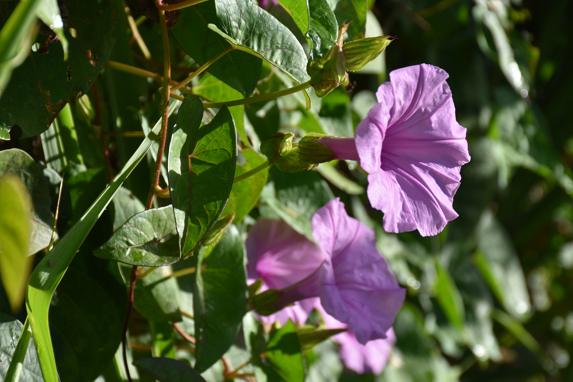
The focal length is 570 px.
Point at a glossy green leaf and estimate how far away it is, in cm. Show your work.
Pixel: (200, 170)
Opposite edges: (189, 253), (198, 97)
Span in pixels = sqrt((198 - 189)**2 + (253 - 97)**2) = 156 px
Real span ~ 5.6 cm
Depth = focal length * real span / span in pixels = 570 * 5.6 / 156 = 20.5 cm
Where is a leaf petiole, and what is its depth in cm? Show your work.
Pixel: (201, 68)
Opposite edges: (160, 91), (232, 46)
Span in pixels = sqrt((232 - 160)**2 + (91 - 46)**2) = 85 px
Real span ~ 3.2 cm
Depth = focal length * real span / span in pixels = 570 * 3.2 / 85 = 21.5 cm
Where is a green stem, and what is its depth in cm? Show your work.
Pixel: (251, 98)
Opposite edges: (172, 96), (310, 86)
Span in pixels = sqrt((310 - 172)**2 + (96 - 86)**2) = 138 px
Real span ~ 5.2 cm
Depth = focal length * real span / span in pixels = 570 * 5.2 / 138 = 21.5 cm
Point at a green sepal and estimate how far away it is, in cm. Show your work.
Pixel: (329, 68)
Opposite edges: (318, 96), (348, 24)
Span in pixels = sqrt((348 - 318)**2 + (96 - 24)**2) = 78 px
Real span ~ 2.8 cm
Depth = focal length * real span / span in pixels = 570 * 2.8 / 78 = 20.5 cm
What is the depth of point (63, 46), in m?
0.210
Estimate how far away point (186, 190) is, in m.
0.201
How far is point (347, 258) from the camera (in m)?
0.305
